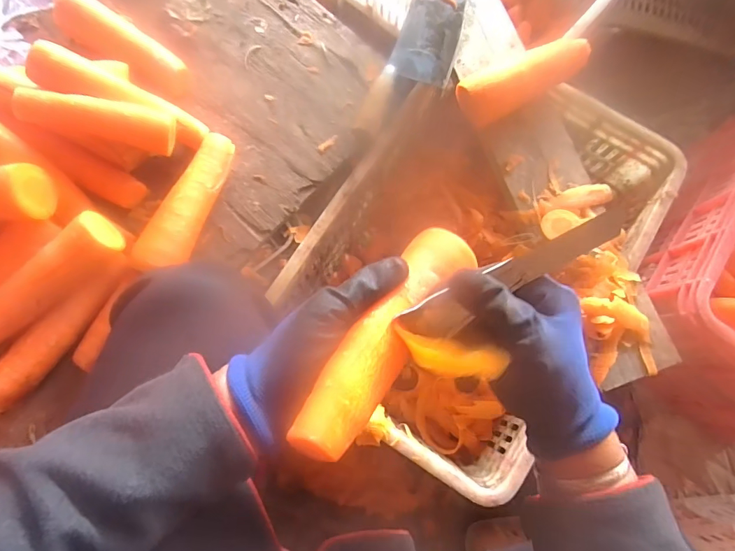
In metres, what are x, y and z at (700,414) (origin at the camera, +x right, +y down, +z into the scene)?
(0.561, 0.234, 0.707)

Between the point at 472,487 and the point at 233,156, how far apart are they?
0.465m

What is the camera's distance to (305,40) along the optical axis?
562mm

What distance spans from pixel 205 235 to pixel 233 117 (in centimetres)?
16.2

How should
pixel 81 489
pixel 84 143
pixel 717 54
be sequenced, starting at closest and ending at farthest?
pixel 81 489, pixel 84 143, pixel 717 54

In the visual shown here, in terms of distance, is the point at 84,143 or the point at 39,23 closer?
the point at 84,143

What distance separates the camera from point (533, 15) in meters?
0.792

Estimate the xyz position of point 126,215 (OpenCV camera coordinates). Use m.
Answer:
(-0.282, -0.070, 0.492)

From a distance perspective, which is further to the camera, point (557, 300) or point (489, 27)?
point (489, 27)

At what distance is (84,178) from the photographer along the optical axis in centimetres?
46.9

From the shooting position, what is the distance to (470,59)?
0.541 metres

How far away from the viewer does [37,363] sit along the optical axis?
1.411 ft

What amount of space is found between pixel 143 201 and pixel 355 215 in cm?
27.1

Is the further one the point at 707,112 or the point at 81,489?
the point at 707,112

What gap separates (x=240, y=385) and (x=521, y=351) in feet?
0.595

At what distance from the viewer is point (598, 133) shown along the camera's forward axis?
22.73 inches

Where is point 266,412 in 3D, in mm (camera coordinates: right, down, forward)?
(-66, 89, 272)

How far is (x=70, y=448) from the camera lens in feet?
0.807

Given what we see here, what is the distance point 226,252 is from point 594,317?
42.0 centimetres

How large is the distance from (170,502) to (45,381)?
0.303 meters

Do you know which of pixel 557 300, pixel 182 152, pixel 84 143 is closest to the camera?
pixel 557 300

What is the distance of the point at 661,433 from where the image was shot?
0.736m

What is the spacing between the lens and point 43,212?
42.4cm
